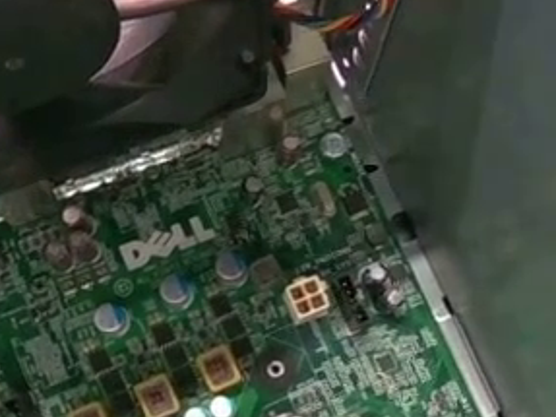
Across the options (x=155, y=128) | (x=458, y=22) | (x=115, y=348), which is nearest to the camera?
(x=458, y=22)

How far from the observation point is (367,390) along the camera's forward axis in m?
0.219

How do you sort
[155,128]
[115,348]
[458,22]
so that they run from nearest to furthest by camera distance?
[458,22] → [155,128] → [115,348]

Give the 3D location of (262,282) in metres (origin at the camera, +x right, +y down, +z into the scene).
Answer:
(-0.004, 0.022, 0.226)

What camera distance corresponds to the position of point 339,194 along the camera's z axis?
0.237 metres

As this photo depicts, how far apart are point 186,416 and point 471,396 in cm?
8.3

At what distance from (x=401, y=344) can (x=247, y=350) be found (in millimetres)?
46

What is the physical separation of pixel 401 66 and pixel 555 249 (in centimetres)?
7.0

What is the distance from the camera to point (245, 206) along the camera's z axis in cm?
23.4

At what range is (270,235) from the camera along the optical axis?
0.232 m

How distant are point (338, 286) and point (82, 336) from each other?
73 mm

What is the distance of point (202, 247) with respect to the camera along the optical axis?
0.755ft

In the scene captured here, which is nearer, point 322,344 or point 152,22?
point 152,22

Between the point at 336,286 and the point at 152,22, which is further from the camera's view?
the point at 336,286

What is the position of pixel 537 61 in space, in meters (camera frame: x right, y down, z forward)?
(0.048, -0.027, 0.141)

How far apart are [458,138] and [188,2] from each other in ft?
0.231

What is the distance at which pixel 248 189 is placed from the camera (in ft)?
0.739

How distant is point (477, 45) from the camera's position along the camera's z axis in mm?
160

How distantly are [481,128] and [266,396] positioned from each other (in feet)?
0.322

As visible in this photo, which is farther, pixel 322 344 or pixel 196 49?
pixel 322 344

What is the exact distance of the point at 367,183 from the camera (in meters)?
0.238

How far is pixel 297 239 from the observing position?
0.232m

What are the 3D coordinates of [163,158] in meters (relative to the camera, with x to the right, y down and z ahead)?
(-0.033, -0.014, 0.237)
